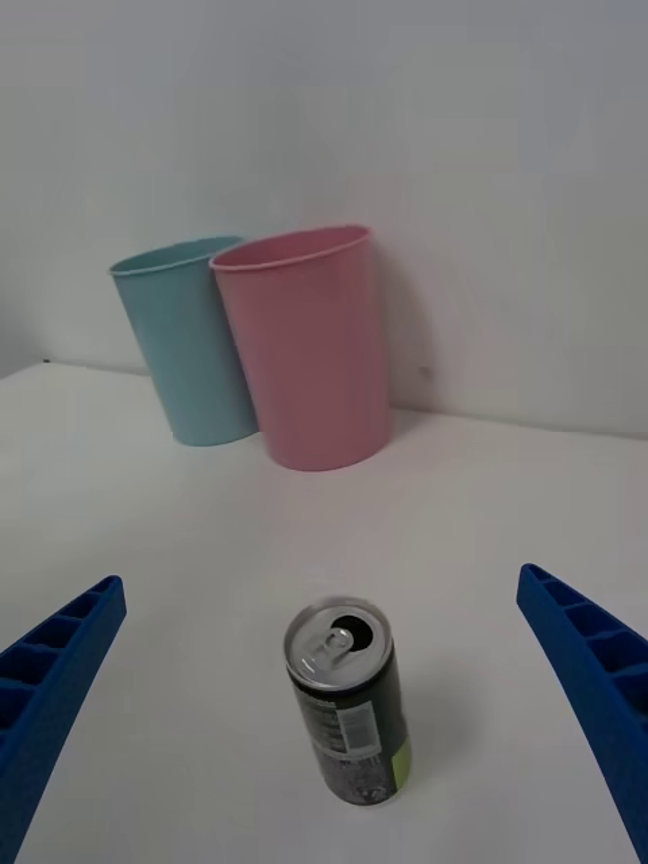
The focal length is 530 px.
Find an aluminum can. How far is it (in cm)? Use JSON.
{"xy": [346, 698], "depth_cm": 23.1}
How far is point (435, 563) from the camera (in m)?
0.421
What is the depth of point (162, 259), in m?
0.682
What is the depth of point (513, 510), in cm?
45.9
